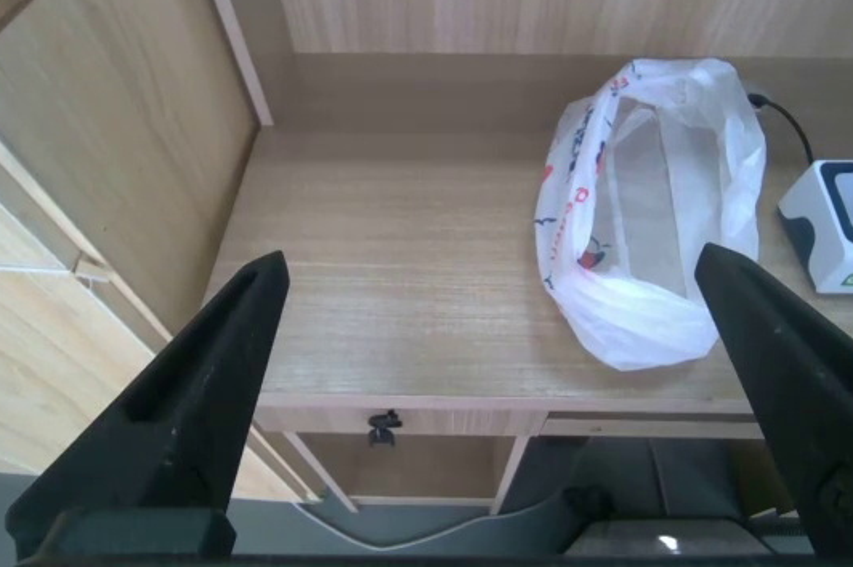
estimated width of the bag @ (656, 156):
19.1 cm
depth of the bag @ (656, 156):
57.7 cm
